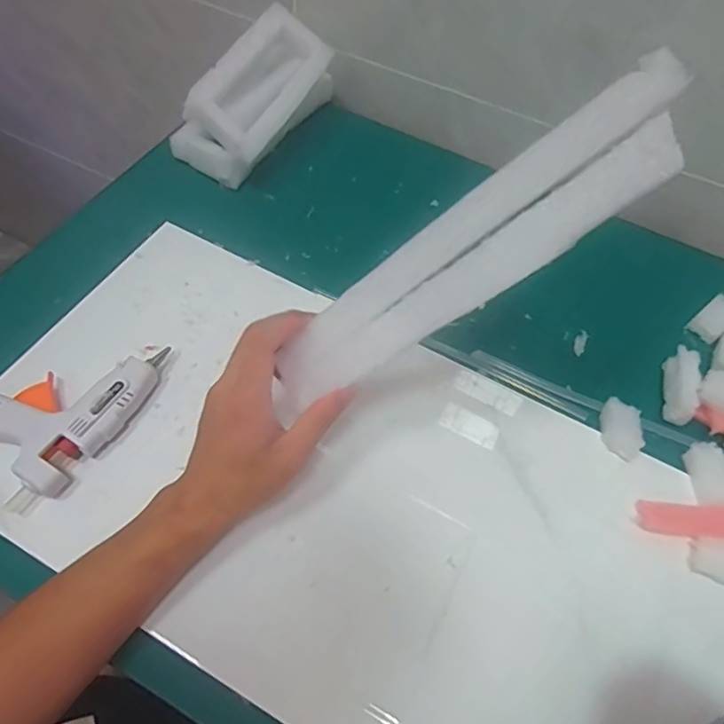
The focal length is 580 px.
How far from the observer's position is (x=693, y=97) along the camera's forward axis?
0.53m

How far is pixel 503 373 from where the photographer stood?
51.4 centimetres

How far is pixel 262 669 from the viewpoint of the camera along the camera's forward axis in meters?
0.37

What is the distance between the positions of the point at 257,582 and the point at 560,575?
21.6 centimetres

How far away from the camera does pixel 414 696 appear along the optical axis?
37.3 cm

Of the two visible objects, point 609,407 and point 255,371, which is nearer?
point 255,371

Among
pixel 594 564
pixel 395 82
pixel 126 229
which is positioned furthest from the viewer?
pixel 395 82

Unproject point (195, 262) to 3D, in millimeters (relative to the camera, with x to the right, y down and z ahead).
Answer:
(-158, -95, 548)

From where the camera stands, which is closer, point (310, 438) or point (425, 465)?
point (310, 438)

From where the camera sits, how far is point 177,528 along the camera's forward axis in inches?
14.17

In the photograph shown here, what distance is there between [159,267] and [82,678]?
340mm

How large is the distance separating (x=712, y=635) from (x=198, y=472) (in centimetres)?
36.7

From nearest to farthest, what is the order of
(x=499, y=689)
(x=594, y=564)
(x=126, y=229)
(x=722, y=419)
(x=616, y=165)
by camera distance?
(x=616, y=165)
(x=499, y=689)
(x=594, y=564)
(x=722, y=419)
(x=126, y=229)

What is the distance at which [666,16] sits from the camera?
513mm

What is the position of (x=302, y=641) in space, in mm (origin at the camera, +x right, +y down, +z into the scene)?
(-39, 186, 384)

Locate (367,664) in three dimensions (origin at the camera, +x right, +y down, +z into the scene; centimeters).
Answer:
(0.4, 20.0, 38.1)

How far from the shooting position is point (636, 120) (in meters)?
0.27

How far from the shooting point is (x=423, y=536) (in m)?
0.42

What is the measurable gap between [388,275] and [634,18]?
15.85 inches

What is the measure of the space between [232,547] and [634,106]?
362mm

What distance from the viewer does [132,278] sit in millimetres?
530

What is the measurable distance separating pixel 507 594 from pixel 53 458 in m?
0.34
